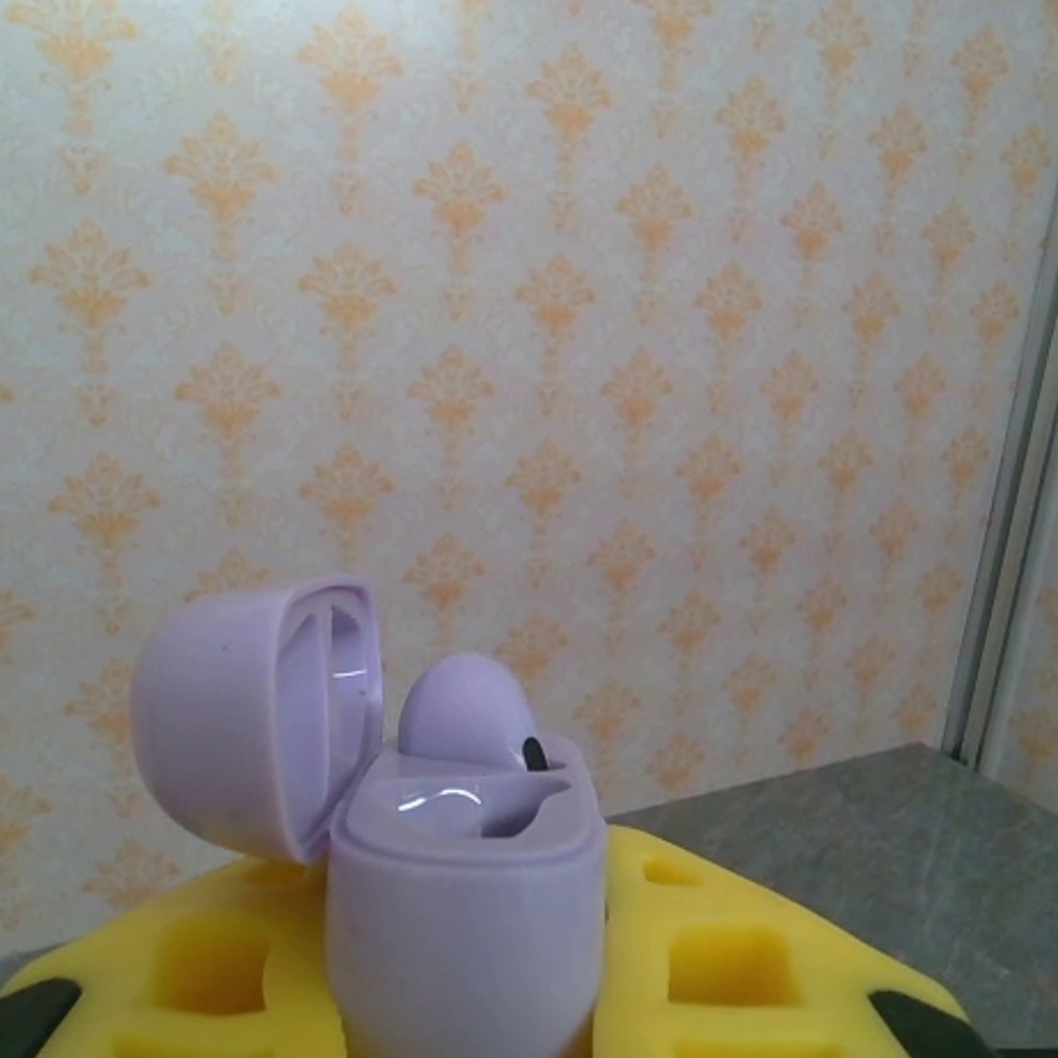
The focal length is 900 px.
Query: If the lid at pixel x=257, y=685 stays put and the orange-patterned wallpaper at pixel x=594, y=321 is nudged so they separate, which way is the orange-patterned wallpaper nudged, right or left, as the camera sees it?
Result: right
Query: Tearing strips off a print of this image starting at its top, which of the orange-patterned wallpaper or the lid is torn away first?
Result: the orange-patterned wallpaper
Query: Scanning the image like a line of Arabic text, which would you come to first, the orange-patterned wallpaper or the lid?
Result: the orange-patterned wallpaper
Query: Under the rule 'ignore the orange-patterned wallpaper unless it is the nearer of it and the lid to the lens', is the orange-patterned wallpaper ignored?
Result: yes
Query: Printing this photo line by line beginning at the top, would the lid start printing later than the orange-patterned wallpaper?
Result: yes
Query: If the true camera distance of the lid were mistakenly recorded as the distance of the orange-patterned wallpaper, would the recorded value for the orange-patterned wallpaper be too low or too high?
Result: too low
